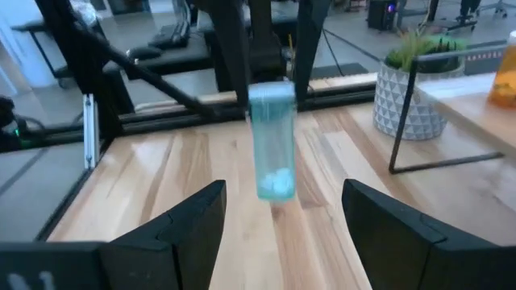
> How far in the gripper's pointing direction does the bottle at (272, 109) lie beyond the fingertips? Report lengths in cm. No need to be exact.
Around 4 centimeters.
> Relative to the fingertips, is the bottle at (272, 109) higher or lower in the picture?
Higher.
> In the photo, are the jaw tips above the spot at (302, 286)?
Yes.
